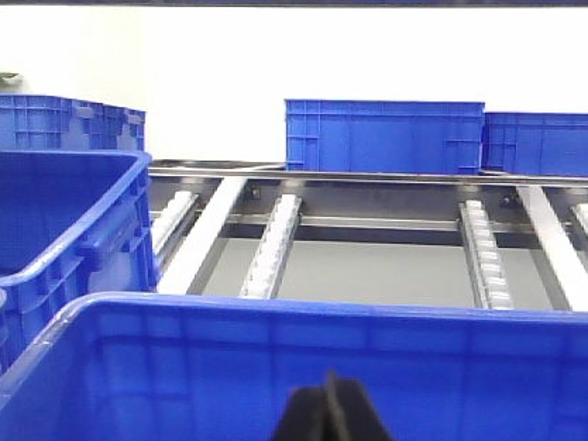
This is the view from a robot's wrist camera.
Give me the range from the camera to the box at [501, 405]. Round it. 48 centimeters
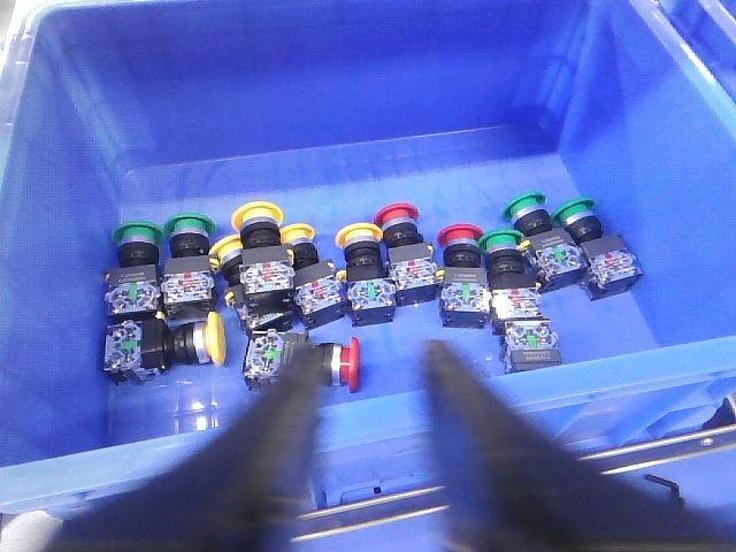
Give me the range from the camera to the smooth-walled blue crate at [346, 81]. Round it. 47 centimeters
